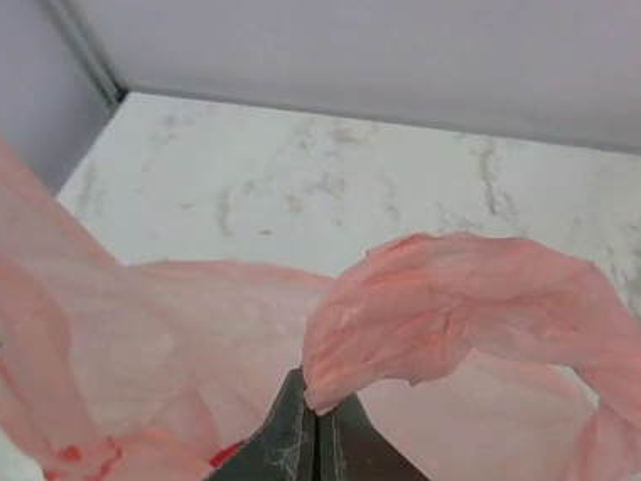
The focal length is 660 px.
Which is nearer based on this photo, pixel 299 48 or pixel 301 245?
pixel 301 245

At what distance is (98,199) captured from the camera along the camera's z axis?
781 millimetres

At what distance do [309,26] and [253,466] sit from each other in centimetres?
66.8

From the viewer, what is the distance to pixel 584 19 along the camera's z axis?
0.578 m

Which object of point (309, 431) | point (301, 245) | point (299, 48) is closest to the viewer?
point (309, 431)

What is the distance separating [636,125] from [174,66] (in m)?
0.539

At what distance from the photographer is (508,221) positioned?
24.72 inches

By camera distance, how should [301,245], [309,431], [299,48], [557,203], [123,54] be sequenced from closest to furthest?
1. [309,431]
2. [557,203]
3. [301,245]
4. [299,48]
5. [123,54]

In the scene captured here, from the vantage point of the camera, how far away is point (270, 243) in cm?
68.1

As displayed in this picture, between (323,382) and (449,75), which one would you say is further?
(449,75)

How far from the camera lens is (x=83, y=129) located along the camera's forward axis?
0.905 m

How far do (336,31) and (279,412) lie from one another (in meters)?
0.631

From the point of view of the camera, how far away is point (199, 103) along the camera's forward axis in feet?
2.762

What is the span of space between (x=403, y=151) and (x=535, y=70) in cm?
15.3

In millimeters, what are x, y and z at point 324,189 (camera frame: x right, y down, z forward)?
(5, -52, 707)

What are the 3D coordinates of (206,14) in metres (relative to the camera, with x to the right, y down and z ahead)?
(-0.126, -0.248, 0.750)

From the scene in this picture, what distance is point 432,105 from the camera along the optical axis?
28.70 inches

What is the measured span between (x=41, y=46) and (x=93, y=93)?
0.102m

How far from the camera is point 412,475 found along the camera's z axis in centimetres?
8.7

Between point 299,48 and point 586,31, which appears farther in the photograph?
point 299,48

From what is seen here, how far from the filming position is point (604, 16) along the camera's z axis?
0.568 meters

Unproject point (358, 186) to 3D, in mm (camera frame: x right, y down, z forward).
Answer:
(40, -55, 699)

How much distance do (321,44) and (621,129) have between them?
31.8 cm
